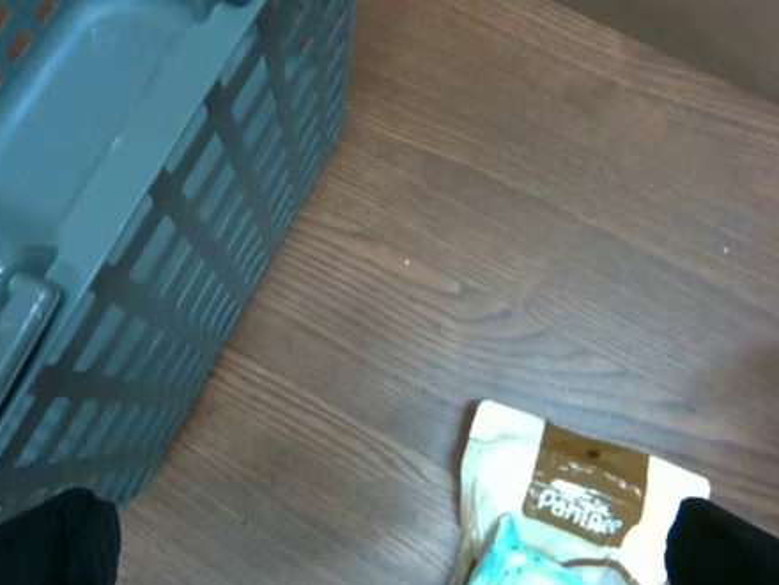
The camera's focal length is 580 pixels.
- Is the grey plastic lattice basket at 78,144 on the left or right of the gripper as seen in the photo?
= left
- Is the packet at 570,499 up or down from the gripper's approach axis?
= down
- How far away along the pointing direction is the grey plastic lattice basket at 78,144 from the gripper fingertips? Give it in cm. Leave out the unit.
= 36.3
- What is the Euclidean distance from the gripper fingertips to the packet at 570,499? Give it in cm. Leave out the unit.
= 28.9
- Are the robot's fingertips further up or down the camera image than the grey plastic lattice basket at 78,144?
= down
